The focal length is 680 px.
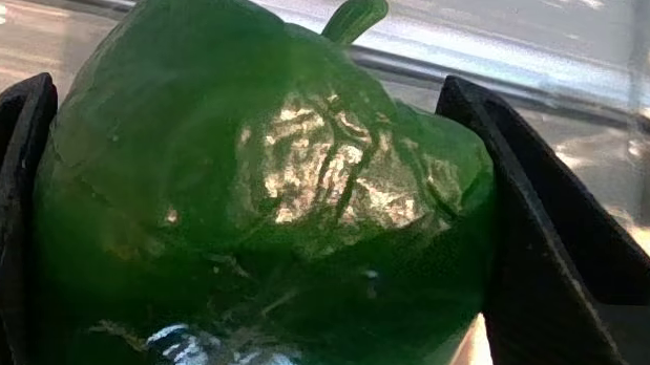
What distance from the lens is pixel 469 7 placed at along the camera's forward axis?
0.351 m

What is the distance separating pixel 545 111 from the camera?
369mm

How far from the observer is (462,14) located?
0.350 m

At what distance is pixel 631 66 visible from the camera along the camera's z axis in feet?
1.241

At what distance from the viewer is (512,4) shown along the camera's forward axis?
14.13 inches

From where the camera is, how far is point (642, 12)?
1.250 feet

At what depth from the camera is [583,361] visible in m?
0.085

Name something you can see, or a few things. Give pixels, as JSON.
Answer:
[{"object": "glossy dark-green bell pepper", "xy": [253, 243]}]
